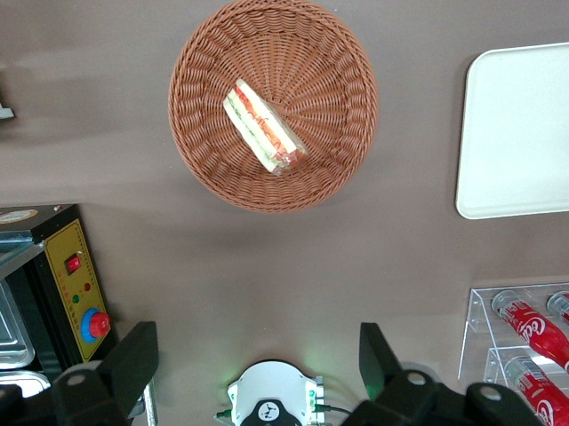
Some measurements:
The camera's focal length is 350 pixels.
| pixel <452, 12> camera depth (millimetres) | 484 |
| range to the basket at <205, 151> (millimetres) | 529 |
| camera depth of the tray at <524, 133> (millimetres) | 545 |
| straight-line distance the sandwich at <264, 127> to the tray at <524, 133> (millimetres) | 420 |
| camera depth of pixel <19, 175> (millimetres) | 564 |
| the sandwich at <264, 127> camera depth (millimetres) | 448 |
